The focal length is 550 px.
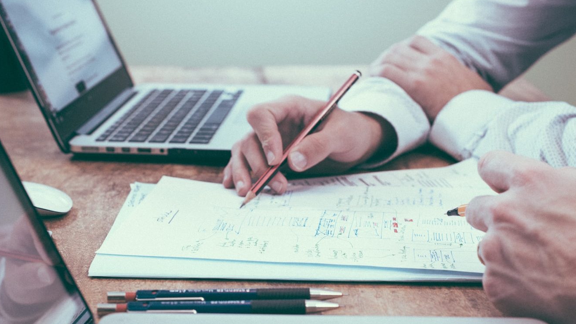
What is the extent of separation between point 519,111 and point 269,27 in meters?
1.43

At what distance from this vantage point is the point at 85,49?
875 mm

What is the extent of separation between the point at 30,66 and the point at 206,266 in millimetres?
413

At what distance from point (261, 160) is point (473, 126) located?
0.31 meters

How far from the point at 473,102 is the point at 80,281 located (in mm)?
588

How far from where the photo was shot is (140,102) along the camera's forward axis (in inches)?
35.9

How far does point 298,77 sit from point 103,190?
2.03 ft

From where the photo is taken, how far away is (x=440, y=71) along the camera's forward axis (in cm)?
90

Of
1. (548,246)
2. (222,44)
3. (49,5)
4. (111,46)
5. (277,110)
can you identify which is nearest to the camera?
(548,246)

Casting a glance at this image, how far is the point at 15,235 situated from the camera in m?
0.37

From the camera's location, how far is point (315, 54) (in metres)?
2.10

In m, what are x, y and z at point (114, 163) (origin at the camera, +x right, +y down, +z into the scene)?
(-0.24, 0.00, 0.74)

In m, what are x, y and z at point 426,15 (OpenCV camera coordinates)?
(0.51, -0.54, 2.04)

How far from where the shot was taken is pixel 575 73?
6.93 feet

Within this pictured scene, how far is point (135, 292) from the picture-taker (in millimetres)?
440

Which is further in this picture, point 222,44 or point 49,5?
point 222,44

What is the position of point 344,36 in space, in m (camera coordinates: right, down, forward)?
(0.21, -0.47, 2.08)

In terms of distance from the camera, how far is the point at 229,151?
0.72m

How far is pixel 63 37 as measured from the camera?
0.82 meters

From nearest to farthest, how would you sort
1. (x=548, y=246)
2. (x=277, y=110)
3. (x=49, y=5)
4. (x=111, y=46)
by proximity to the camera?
(x=548, y=246)
(x=277, y=110)
(x=49, y=5)
(x=111, y=46)

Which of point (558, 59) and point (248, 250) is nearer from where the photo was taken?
point (248, 250)

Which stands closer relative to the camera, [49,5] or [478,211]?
[478,211]

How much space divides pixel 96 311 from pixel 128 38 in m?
1.80
